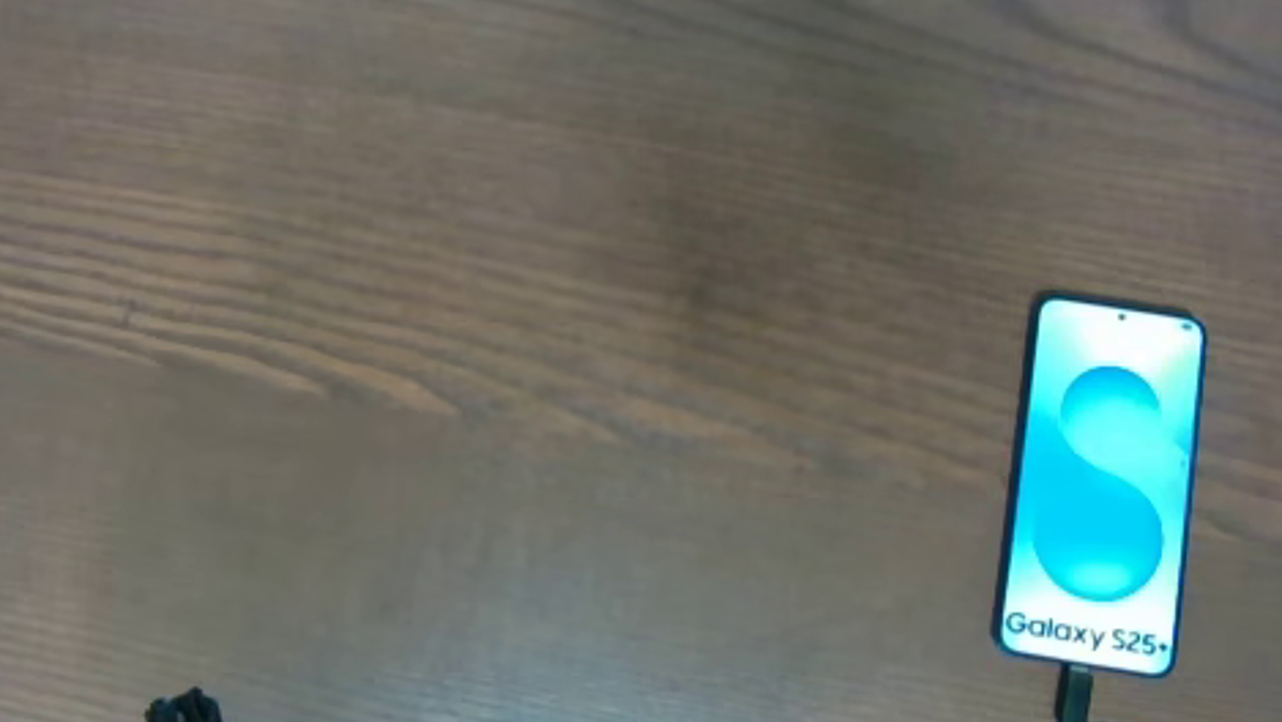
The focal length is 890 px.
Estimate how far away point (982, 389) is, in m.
0.392
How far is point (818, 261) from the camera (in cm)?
40.0
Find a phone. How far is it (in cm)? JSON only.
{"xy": [1108, 428], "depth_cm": 38.0}
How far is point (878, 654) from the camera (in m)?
0.379
